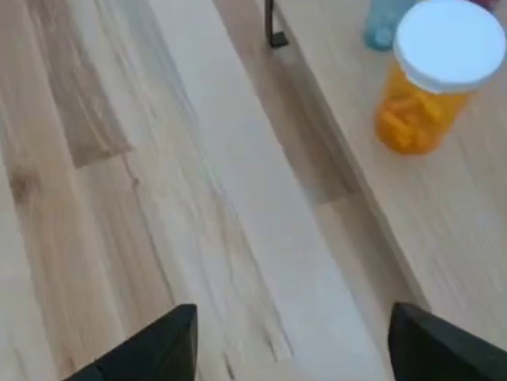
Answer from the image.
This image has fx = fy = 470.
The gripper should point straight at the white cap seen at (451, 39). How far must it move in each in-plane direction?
right by 2.9 inches / up by 2.6 inches
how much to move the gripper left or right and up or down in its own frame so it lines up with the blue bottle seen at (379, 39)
right by 2.5 inches / up by 2.8 inches
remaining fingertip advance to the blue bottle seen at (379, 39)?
7.9 inches
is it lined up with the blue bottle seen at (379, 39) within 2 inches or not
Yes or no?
no
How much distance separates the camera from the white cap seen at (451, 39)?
7.8 inches
